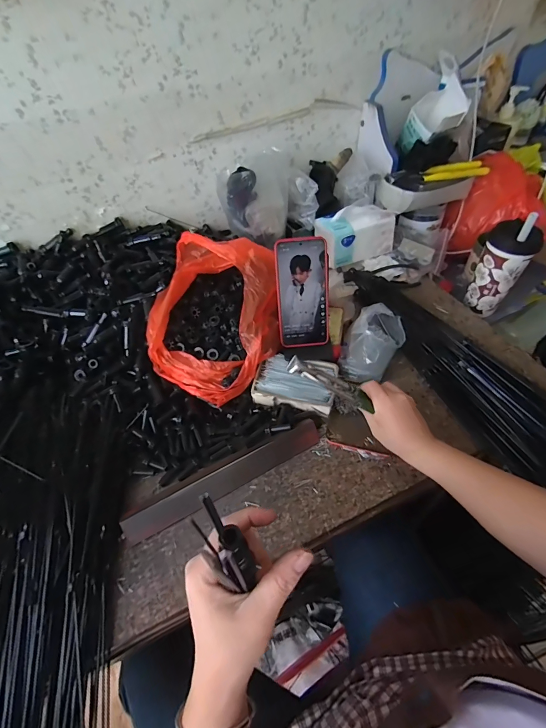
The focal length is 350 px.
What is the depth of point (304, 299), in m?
0.53
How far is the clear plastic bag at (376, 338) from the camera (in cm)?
58.6
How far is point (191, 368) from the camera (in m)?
0.49
